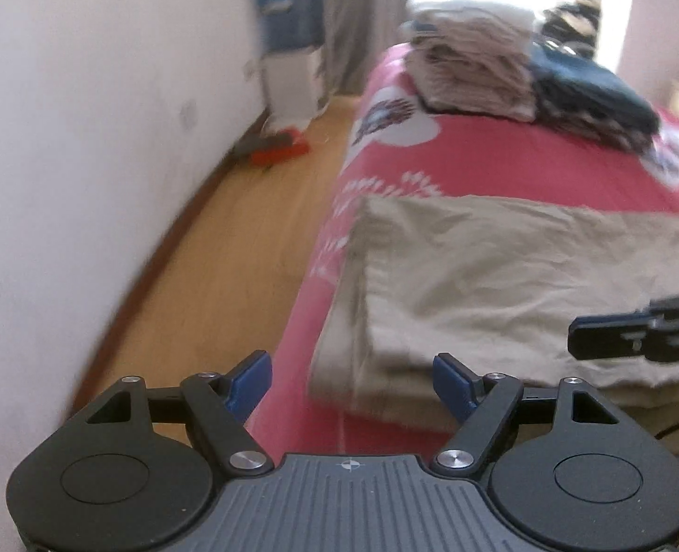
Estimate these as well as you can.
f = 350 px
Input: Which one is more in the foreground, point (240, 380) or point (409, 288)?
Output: point (240, 380)
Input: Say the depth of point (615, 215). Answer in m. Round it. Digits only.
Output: 0.30
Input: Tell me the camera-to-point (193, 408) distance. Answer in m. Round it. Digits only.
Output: 0.08
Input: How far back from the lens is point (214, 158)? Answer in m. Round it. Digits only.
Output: 1.24
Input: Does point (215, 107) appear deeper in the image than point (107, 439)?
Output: Yes.
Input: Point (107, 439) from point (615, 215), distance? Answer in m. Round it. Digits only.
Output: 0.45
